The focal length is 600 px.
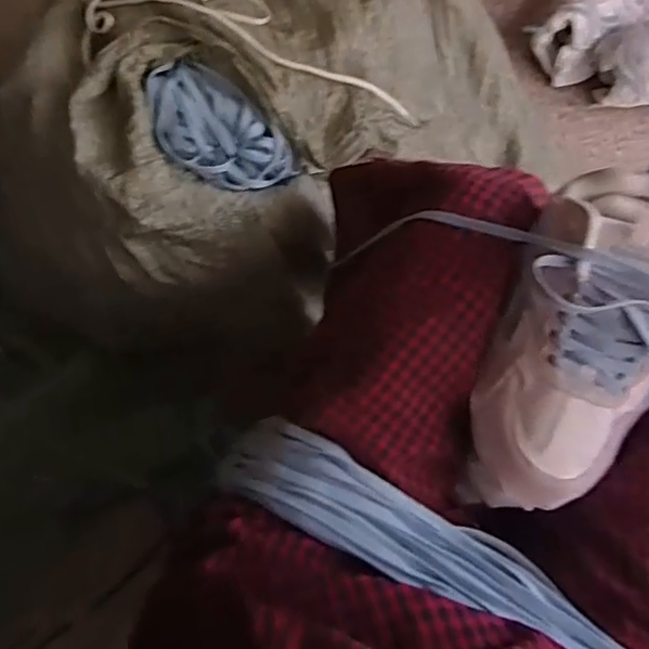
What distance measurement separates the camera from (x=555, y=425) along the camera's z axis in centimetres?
40.4

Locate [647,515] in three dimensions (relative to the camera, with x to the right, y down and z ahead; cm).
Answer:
(20.1, 11.7, 41.2)

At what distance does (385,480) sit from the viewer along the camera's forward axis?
416mm

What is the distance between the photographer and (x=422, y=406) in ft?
1.435

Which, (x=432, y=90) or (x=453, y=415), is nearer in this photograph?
(x=453, y=415)

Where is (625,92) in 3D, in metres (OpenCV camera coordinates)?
(0.507, -0.396, 1.027)

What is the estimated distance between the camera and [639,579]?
1.323 feet

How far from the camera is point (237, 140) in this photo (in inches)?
22.68

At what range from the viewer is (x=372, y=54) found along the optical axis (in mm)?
711

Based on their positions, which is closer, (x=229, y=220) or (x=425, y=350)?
(x=425, y=350)

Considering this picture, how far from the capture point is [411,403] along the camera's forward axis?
1.420 ft

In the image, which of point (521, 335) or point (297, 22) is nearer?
point (521, 335)

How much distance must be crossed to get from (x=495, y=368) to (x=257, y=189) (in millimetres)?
300

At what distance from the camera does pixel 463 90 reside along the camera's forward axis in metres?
0.831

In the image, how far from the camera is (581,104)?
3.681 ft

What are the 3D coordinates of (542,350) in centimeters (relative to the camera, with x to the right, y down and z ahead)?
(14.2, 1.5, 41.4)

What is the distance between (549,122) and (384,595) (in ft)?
3.225

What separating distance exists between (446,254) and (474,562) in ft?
0.677

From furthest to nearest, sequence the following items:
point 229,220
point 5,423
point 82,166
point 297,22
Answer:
1. point 5,423
2. point 297,22
3. point 229,220
4. point 82,166

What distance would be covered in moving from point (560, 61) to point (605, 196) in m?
0.796

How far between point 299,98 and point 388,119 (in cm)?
12.6

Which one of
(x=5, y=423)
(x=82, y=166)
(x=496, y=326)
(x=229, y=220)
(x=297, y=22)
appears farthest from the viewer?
(x=5, y=423)

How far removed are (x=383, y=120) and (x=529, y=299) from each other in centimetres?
39.3
